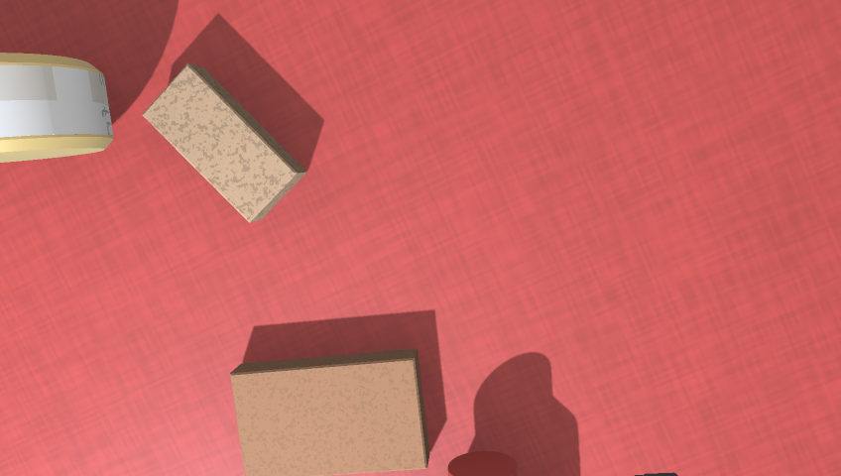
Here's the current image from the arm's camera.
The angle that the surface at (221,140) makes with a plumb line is 90 deg.
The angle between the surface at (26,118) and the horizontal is 49 deg.
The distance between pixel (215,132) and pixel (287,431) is 0.136 metres.
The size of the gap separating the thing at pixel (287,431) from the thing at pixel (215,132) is 0.067 metres.
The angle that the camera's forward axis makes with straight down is 9 deg.
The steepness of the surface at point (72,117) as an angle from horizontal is 74 deg.
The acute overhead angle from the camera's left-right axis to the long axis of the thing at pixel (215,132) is 45 deg.
